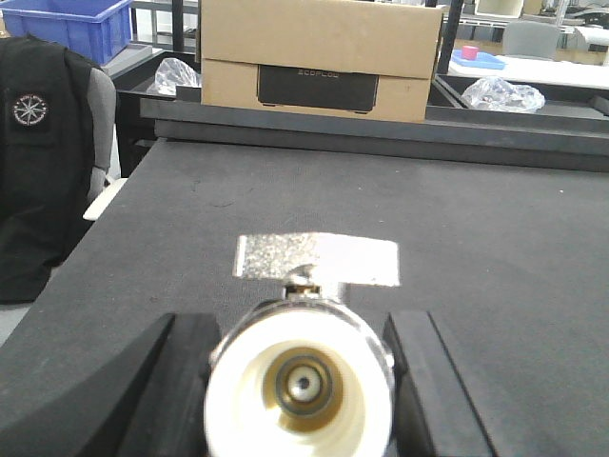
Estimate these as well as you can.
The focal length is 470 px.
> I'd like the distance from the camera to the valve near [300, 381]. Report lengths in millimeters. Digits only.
97
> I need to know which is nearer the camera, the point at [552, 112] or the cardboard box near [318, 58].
cardboard box near [318, 58]
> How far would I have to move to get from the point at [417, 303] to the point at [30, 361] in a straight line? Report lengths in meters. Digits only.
0.415
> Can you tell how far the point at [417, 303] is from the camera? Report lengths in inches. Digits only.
22.4
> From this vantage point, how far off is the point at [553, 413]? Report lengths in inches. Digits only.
17.1
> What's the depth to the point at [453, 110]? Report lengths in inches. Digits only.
43.9
